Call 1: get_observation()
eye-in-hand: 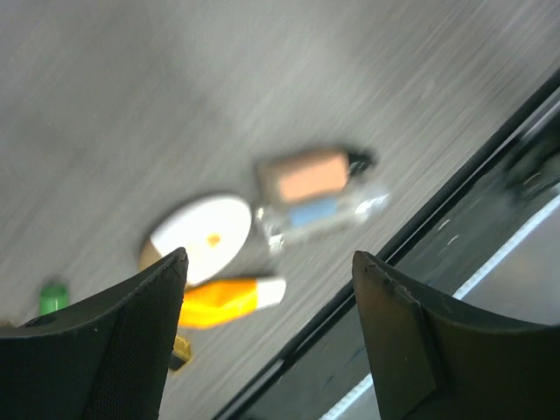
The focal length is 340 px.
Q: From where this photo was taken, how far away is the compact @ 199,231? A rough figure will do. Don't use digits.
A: twenty-seven centimetres
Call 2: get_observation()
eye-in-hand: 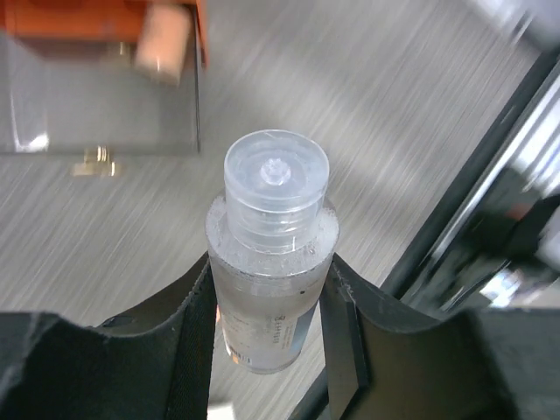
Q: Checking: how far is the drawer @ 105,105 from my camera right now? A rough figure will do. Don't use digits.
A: thirty-seven centimetres
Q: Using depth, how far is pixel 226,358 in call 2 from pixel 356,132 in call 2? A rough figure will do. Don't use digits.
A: thirty-one centimetres
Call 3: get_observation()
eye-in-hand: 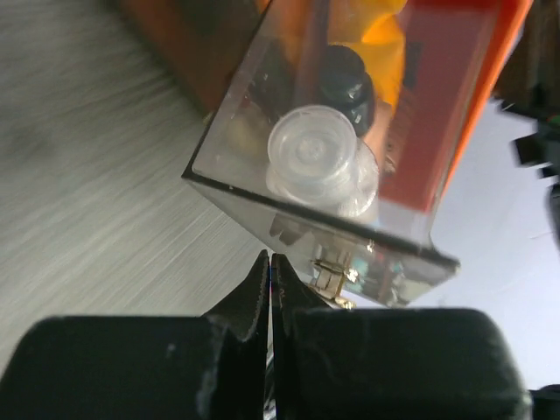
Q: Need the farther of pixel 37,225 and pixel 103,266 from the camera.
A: pixel 103,266
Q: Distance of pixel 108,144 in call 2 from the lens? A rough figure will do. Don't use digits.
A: thirty-seven centimetres
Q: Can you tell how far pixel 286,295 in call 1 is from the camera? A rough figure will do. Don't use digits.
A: thirty-six centimetres
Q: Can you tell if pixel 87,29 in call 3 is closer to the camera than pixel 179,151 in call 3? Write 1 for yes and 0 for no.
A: 1
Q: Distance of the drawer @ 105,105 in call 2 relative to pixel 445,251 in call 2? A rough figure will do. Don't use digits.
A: forty-four centimetres
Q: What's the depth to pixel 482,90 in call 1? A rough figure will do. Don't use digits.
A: thirty-four centimetres
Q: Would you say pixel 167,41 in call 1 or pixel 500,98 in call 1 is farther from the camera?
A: pixel 500,98 in call 1
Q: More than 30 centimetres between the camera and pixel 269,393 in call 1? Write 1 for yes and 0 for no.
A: 1
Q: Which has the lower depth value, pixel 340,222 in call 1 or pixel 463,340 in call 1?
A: pixel 463,340 in call 1
